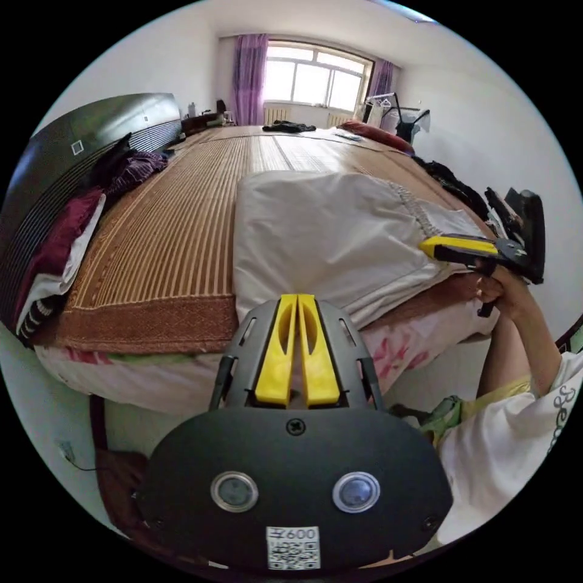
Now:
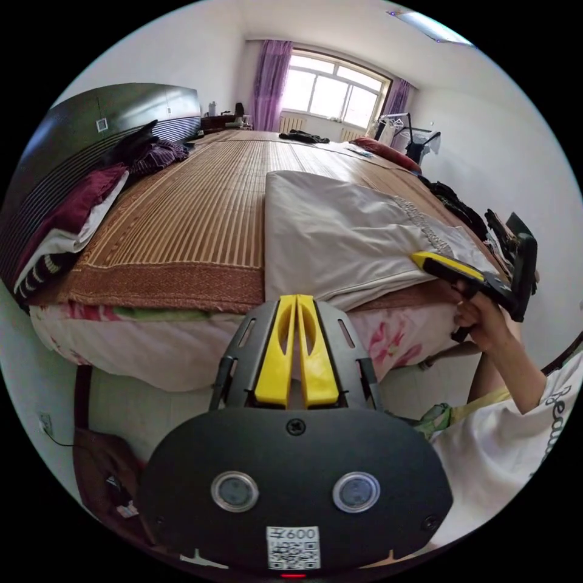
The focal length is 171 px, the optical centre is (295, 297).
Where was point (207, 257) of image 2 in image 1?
[185, 289]
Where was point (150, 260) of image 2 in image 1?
[130, 298]
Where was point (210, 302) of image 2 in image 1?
[193, 343]
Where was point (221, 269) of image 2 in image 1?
[201, 303]
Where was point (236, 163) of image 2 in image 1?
[216, 166]
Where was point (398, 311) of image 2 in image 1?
[401, 324]
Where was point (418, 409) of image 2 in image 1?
[428, 401]
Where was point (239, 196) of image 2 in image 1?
[219, 206]
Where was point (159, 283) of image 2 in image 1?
[141, 325]
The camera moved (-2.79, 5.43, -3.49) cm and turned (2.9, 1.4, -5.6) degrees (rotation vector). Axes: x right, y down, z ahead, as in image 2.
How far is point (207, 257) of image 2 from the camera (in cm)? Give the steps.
Same point in image 1: (185, 289)
Lens distortion: too large to triangulate
Depth by eye ≈ 28.5 cm
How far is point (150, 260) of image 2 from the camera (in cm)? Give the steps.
Same point in image 1: (130, 298)
Lens distortion: too large to triangulate
Depth by eye ≈ 25.6 cm
